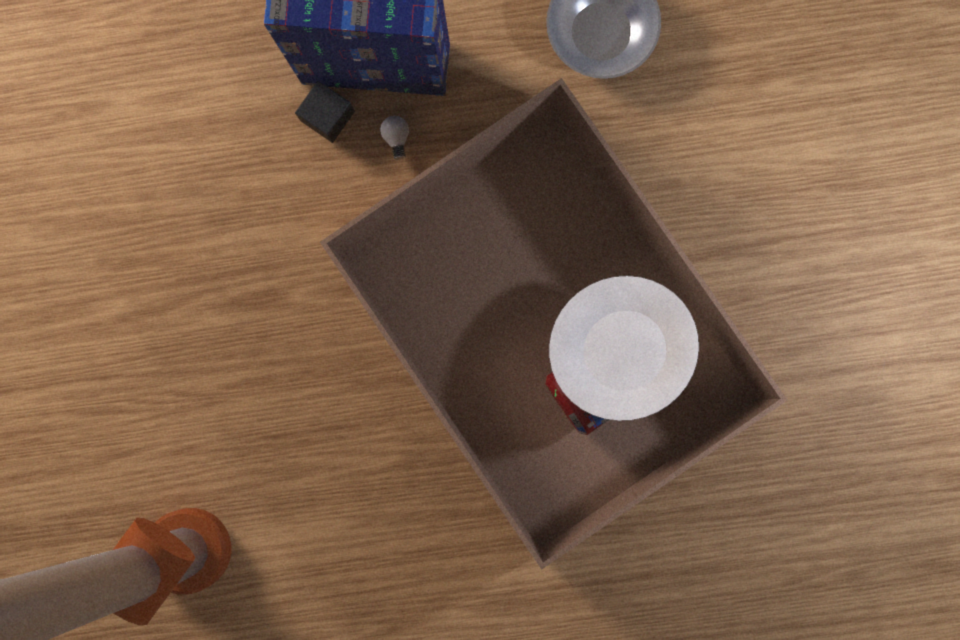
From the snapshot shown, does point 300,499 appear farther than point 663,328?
Yes

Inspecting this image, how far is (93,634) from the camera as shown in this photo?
1371 mm

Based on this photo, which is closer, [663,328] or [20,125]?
[663,328]

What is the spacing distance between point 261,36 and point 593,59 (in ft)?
1.235

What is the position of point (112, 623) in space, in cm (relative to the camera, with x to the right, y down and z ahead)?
(-40.4, 33.3, 137.2)

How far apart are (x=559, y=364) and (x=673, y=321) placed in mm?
126

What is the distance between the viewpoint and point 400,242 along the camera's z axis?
4.566ft

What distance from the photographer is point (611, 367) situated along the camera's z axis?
4.250 ft

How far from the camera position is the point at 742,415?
4.347ft

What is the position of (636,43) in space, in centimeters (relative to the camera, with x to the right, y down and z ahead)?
(17.5, -30.9, 139.5)

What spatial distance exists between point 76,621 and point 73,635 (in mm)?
444

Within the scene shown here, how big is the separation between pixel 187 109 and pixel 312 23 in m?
0.285

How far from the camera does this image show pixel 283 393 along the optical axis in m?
1.385

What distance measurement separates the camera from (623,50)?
1400 mm

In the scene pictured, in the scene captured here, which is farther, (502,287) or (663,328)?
(502,287)

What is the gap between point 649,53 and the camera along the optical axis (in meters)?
1.365

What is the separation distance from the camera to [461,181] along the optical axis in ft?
4.577
